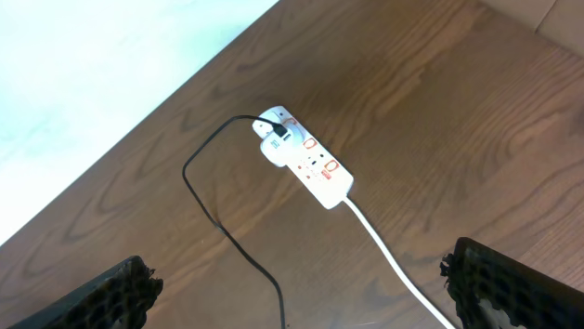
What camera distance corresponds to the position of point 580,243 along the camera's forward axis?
0.39 m

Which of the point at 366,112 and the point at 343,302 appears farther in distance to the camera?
the point at 366,112

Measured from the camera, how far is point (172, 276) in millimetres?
524

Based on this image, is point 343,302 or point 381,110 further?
point 381,110

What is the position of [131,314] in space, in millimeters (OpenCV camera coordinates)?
(-45, 42, 84)

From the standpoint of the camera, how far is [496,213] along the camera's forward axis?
422mm

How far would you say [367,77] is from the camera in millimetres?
542

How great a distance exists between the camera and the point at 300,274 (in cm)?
46.9

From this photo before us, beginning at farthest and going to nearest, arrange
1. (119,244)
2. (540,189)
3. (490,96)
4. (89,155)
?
(89,155) > (119,244) > (490,96) > (540,189)

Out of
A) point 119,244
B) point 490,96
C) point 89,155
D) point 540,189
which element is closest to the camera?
point 540,189

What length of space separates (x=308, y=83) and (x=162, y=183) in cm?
34.5

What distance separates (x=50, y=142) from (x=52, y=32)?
0.708 feet

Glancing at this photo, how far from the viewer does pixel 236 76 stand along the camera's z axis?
62.0 cm

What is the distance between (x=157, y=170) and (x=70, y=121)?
17.7 cm

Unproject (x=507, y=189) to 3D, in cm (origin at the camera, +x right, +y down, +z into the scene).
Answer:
(30.7, 3.5, 42.8)

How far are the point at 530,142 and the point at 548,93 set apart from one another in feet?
0.28

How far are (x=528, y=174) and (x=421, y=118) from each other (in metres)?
0.17

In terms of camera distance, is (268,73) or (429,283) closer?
(429,283)

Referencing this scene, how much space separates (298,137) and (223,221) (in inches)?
7.88

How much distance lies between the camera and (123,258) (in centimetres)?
56.0

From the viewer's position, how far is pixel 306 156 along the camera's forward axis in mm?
496

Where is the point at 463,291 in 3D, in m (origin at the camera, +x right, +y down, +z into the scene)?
(0.050, 0.037, 0.088)

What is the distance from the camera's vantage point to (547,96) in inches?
17.75
